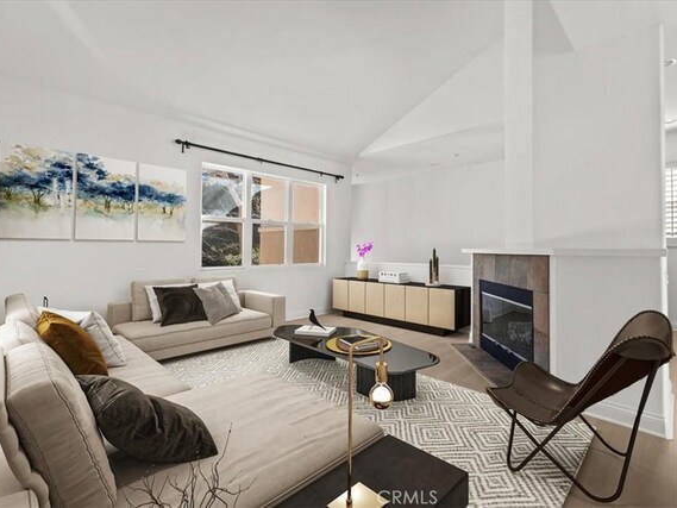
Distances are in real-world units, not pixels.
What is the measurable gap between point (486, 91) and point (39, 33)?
4.36 m

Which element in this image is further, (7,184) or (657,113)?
(7,184)

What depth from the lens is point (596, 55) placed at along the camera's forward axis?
260 cm

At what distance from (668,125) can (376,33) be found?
4263 millimetres

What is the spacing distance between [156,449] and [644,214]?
3132mm

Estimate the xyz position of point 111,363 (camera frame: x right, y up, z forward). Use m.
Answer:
(-1.47, -0.71, 2.37)

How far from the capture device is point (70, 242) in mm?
3606

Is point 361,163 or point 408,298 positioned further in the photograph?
point 361,163

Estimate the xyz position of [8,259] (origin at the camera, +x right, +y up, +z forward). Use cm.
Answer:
(-295, -5, 331)

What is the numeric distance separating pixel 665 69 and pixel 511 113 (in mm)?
1672

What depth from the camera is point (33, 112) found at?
3.40 m

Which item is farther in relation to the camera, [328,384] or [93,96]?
[93,96]

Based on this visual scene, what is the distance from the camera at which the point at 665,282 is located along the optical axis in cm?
219

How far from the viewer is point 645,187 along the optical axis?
2.38m

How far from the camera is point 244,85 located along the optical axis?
13.0 ft

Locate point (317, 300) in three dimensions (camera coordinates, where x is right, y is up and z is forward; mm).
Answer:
(-340, -765, 5823)

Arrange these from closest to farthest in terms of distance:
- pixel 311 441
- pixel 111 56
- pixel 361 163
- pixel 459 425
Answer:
pixel 311 441 < pixel 459 425 < pixel 111 56 < pixel 361 163

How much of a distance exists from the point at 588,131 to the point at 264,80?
3.20 meters

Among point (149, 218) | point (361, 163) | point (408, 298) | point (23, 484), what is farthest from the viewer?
point (361, 163)

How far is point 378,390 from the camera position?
0.94m

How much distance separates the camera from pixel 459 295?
14.7ft

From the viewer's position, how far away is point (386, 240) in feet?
22.1

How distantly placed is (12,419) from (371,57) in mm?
4208
